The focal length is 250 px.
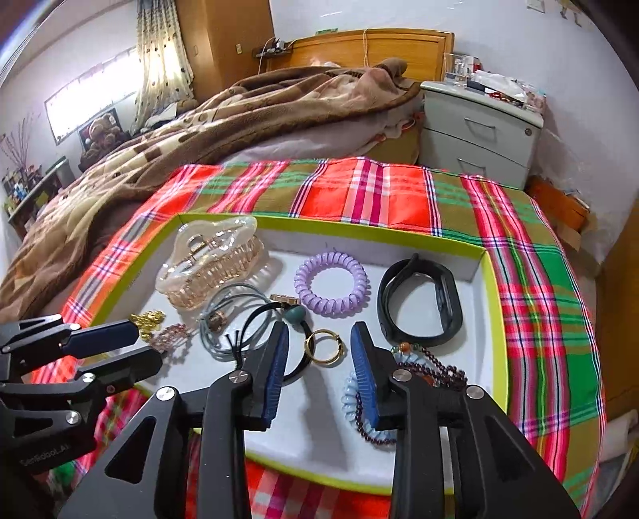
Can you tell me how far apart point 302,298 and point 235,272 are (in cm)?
5.5

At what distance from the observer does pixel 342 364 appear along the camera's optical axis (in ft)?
0.45

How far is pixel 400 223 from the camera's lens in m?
0.21

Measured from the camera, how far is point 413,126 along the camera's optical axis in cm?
69.3

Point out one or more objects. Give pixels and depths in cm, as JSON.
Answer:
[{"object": "tray", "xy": [493, 288], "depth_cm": 12.3}]

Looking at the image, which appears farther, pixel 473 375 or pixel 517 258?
pixel 517 258

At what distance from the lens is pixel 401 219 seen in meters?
0.21

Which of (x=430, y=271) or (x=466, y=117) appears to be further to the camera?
(x=466, y=117)

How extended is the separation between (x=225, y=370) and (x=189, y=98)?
2648 mm

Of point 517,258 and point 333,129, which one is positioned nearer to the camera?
point 517,258

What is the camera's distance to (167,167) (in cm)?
41.9

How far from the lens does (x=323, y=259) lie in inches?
7.28

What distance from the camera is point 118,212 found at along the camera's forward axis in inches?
14.16

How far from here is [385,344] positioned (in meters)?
0.14

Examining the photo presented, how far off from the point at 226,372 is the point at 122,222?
0.44 metres

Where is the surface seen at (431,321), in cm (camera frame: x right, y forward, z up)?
(7.4, 14.6, -3.5)

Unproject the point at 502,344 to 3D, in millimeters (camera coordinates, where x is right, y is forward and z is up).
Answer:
(98, 98, -40)

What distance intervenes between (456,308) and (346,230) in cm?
9.2
